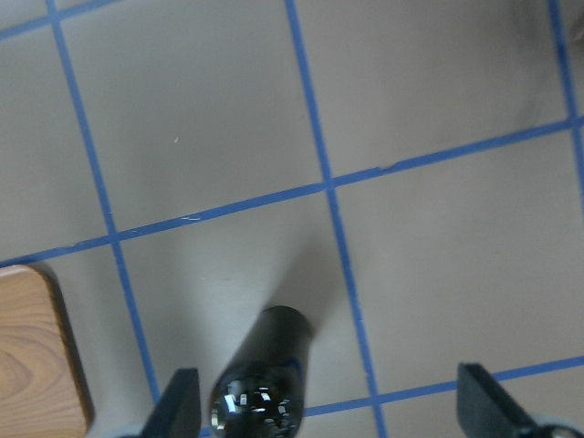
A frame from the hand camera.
<question>Relative to the claw's center line in the wrist camera, how far up or down is the bottle, in centimeters?</question>
<answer>8.0cm down</answer>
<question>to reach the bottle do the jaws go right? Answer yes or no.</question>
<answer>no</answer>
<question>How far must I push the gripper forward so the fingertips line up with the bottle, in centimeters?</question>
<answer>13.1cm</answer>
